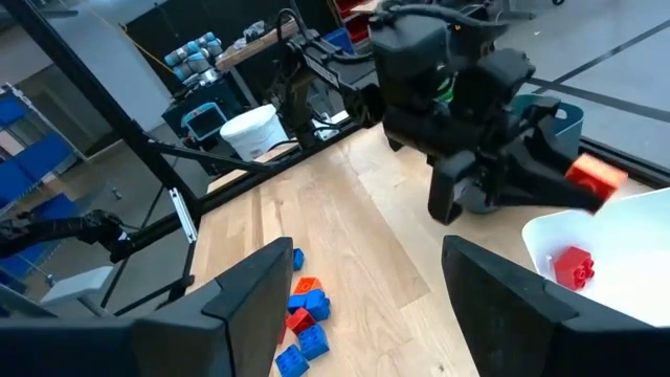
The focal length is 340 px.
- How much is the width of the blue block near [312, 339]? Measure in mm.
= 35
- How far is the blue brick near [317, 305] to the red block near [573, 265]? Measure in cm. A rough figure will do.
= 30
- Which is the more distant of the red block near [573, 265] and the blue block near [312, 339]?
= blue block
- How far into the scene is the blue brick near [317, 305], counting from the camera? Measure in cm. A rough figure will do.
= 46
